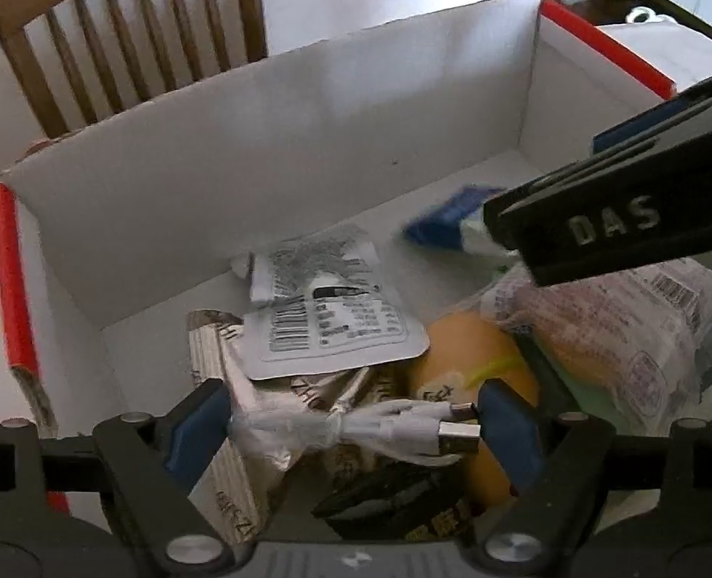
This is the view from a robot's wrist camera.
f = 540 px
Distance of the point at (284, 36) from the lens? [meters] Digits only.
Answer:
0.982
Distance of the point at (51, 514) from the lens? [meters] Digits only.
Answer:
0.061
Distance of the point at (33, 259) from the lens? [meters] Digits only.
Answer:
0.168
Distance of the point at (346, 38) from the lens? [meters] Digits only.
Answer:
0.204
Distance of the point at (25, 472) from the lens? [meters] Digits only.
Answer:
0.072
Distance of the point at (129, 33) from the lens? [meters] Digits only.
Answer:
0.781
